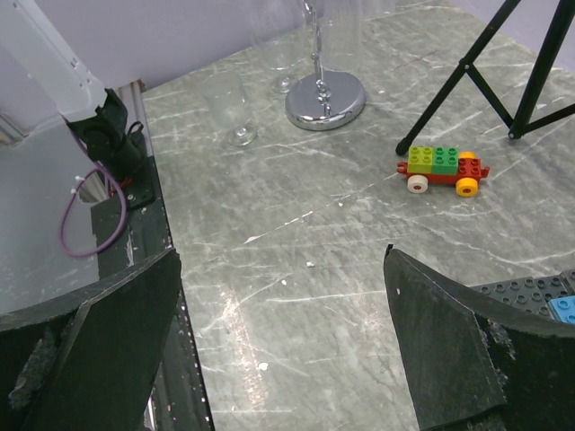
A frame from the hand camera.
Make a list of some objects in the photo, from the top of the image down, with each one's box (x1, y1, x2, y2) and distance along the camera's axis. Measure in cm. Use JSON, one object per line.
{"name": "black tripod", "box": [395, 0, 575, 155], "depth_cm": 49.2}
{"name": "chrome stand", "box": [286, 0, 367, 130], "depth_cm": 62.6}
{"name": "clear wine glass", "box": [200, 71, 257, 146], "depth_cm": 59.5}
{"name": "toy brick car", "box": [397, 147, 490, 197], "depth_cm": 47.6}
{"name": "blue toy brick", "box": [432, 147, 458, 175], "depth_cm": 47.1}

